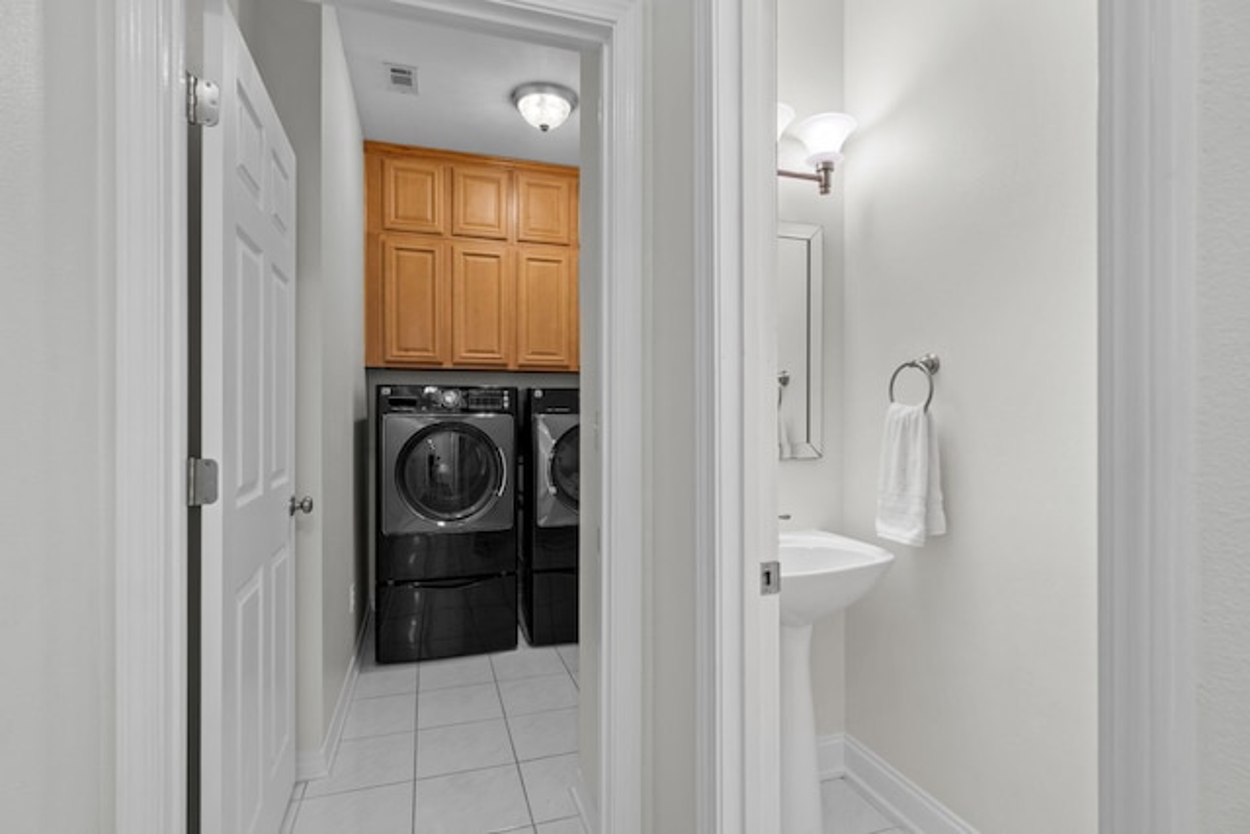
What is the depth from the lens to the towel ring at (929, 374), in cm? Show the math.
Edge pixels: (938, 356), (925, 412)
Real size across the line of sight ≈ 16.5 cm
Apparent size = √((938 - 925)² + (412 - 356)²) = 57 px
Focal length ≈ 640 px
Depth = focal length × real size / apparent size = 640 × 16.5 / 57 = 185.3 cm
